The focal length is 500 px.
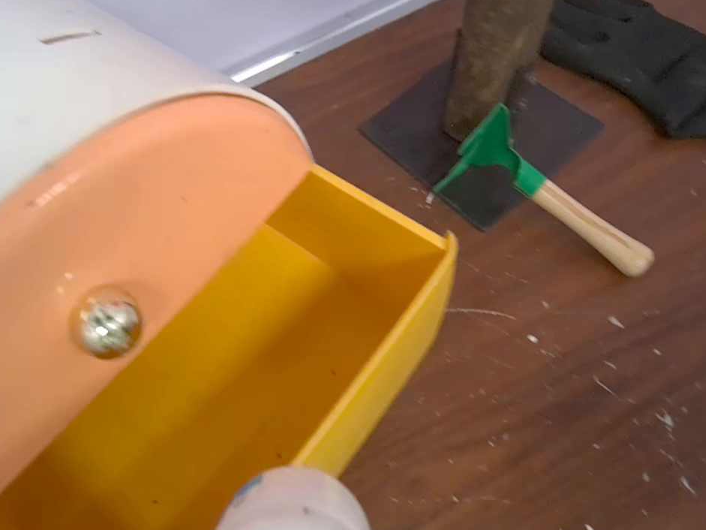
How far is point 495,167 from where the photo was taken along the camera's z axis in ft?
1.446

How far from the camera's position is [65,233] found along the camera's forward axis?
131mm

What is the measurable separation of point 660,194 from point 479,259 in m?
0.151

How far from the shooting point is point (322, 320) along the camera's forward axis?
0.914ft

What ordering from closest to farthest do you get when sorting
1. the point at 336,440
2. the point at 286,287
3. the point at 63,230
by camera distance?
the point at 63,230, the point at 336,440, the point at 286,287

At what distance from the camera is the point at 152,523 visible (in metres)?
0.235

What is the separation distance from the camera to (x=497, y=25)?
1.168 ft

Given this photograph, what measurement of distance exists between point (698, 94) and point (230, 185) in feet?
1.418

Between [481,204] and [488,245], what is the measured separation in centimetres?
3.4

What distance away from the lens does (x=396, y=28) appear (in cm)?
52.5

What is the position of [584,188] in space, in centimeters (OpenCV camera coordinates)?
(18.0, -5.5, 43.8)

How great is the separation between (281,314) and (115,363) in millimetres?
121

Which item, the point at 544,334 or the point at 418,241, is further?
the point at 544,334

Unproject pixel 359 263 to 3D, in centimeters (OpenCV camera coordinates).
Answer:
(0.2, 0.1, 26.4)

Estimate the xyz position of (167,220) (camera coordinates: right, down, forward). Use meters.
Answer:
(-0.062, -0.013, 0.160)

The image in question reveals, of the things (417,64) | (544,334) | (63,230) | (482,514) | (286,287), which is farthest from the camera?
(417,64)

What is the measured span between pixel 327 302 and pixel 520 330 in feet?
0.549

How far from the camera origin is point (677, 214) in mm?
427

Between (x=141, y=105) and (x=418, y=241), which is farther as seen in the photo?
(x=418, y=241)

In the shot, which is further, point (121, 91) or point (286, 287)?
point (286, 287)

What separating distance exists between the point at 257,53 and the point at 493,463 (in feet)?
1.344

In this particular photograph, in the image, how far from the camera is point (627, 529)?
324 millimetres

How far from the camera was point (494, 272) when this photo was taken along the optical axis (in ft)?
1.320
